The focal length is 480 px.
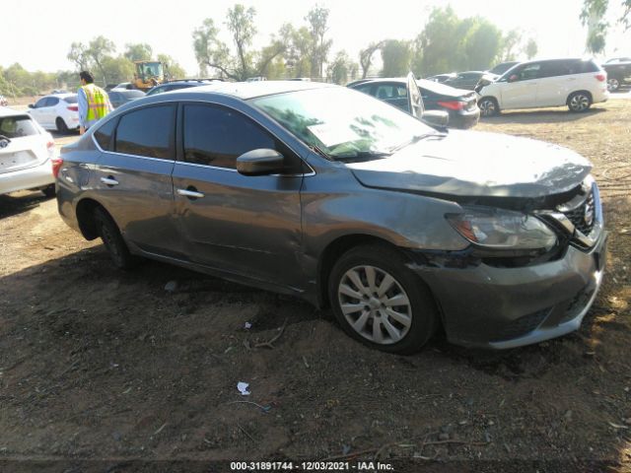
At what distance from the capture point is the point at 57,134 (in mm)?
17828

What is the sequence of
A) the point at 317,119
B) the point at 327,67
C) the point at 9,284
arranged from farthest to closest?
the point at 327,67, the point at 9,284, the point at 317,119

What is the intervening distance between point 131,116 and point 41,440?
8.79ft

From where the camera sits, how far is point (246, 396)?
279cm

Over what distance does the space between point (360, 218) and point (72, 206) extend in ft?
11.1

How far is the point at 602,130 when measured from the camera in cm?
1074

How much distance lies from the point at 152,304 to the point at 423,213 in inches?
99.3

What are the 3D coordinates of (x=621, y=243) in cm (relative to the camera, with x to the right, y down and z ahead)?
(270, 7, 423)

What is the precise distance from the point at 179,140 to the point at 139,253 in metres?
1.25

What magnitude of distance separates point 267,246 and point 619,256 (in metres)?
2.95

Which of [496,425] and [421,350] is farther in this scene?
[421,350]

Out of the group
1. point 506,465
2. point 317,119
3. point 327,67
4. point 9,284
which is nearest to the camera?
point 506,465

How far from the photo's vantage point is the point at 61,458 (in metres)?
2.47

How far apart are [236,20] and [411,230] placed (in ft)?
230

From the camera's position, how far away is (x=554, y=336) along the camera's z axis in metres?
2.60

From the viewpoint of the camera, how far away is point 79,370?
3.21m

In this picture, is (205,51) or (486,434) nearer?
(486,434)

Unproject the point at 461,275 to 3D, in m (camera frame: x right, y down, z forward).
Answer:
(0.77, 0.20, 2.51)

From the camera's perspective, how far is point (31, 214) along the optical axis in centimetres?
721

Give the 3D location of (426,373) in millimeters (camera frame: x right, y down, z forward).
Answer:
(650, 806, 2809)

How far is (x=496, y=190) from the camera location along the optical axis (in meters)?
2.54

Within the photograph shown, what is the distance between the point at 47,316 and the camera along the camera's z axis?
397 centimetres

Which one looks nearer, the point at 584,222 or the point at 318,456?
the point at 318,456
